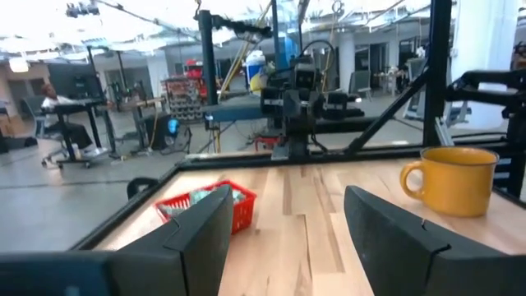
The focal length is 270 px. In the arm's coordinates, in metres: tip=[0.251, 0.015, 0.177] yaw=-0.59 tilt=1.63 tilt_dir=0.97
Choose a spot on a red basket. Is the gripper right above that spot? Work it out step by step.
Red basket: at (245, 221)
Going straight down, the gripper lands: below the image
Gap right in the image ≈ -0.053 m
Gap up in the image ≈ 0.235 m
Image right, in the arm's axes = (cos(yaw), sin(yaw)) = (cos(-0.59), sin(-0.59)) = (0.831, -0.556)
Image up, in the arm's axes = (-sin(yaw), cos(yaw)) = (0.556, 0.831)
Move = gap right * image right + gap up * image up = -0.053 * (0.831, -0.556) + 0.235 * (0.556, 0.831) = (0.087, 0.225) m
Target = tip + move = (0.251, 0.015) + (0.087, 0.225) = (0.338, 0.240) m
Length of the move = sqrt(0.087^2 + 0.225^2) = 0.241 m
Lined up (within 0.02 m)? 0.241 >= 0.02, so no
